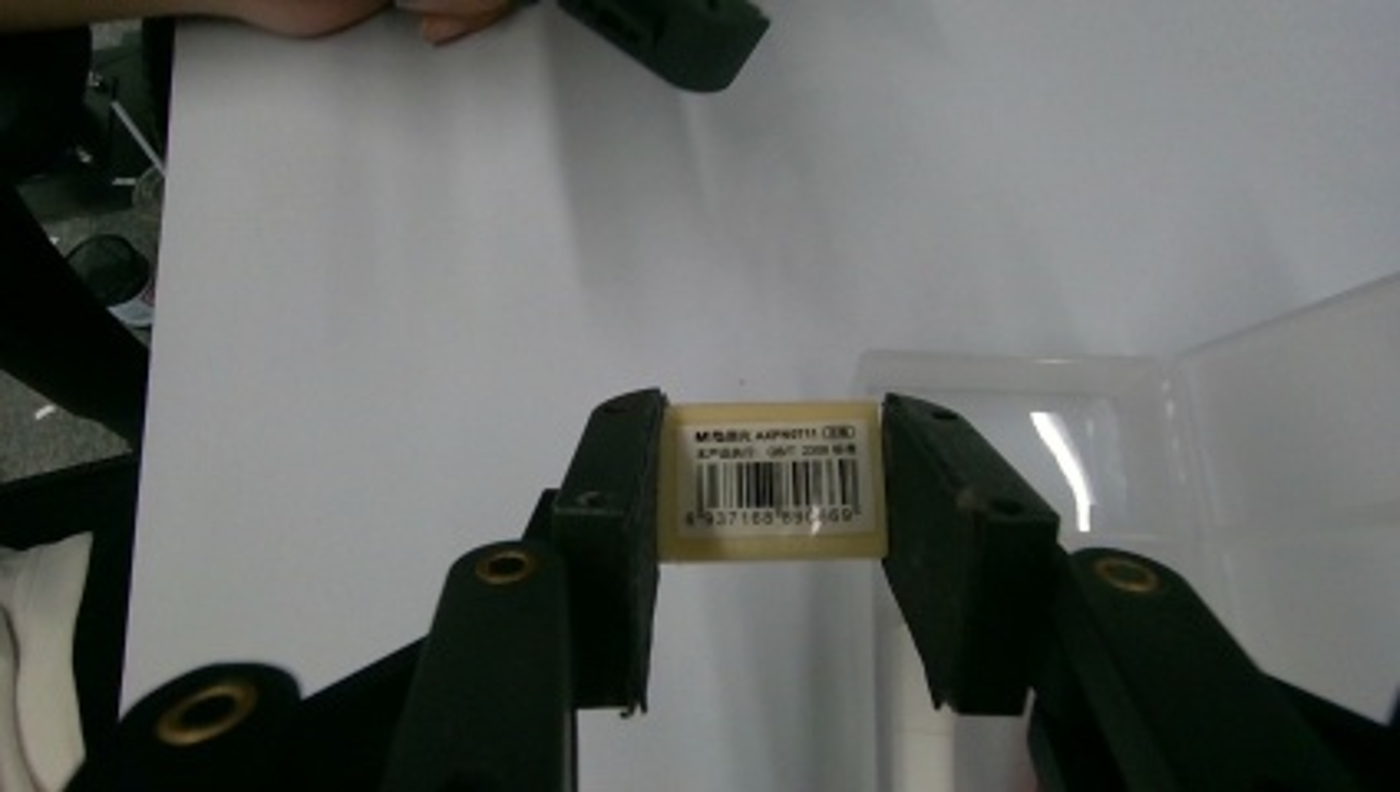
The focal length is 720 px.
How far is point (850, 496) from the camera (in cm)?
8.8
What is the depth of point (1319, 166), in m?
0.21
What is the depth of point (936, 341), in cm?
19.4
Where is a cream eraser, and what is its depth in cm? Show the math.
Pixel: (770, 496)
Opposite edges: (772, 404), (772, 559)
Size in pixels = 559 − 404 = 155 px
True size ≈ 1.9 cm
Depth = focal length × true size ÷ size in pixels = 720 × 1.9 ÷ 155 = 8.8 cm
